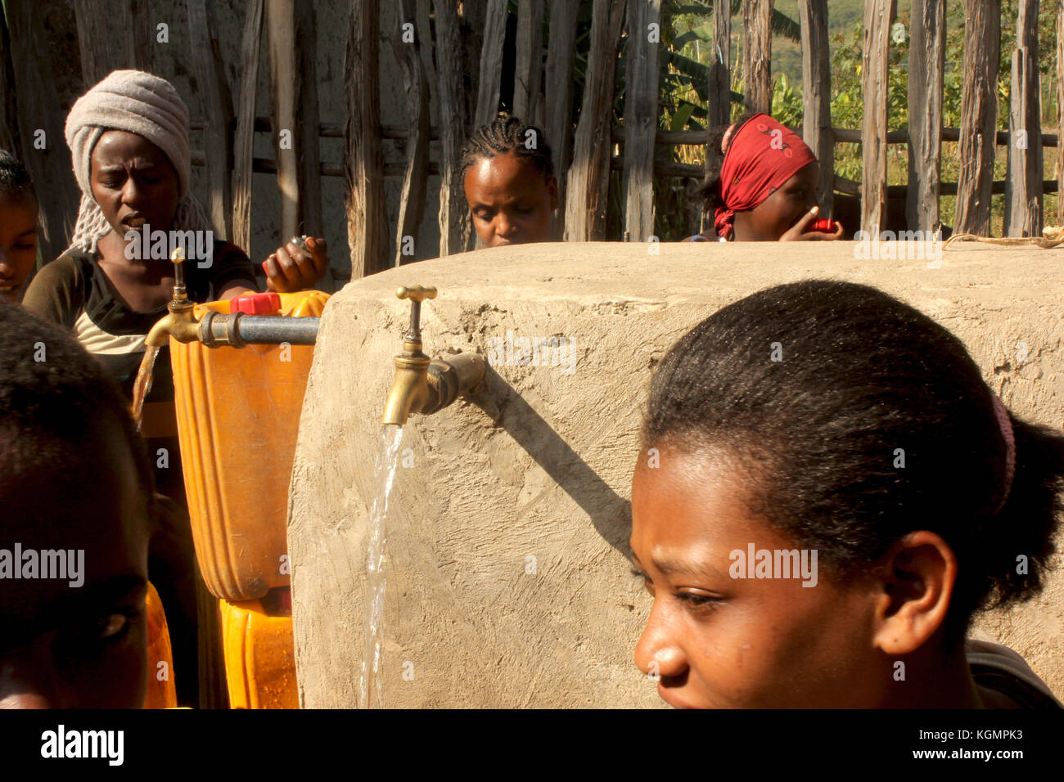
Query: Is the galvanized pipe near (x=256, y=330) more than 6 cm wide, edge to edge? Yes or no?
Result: No.
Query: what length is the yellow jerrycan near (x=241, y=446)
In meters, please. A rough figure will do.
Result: 0.39 m.
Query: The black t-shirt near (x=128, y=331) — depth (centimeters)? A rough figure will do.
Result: 229 cm.
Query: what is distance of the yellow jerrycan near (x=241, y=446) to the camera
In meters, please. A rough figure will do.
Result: 1.79 m.
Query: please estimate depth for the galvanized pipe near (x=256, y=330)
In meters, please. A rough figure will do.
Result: 1.67 m.
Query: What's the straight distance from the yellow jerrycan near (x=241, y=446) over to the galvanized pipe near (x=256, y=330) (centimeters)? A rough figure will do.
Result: 19 cm.
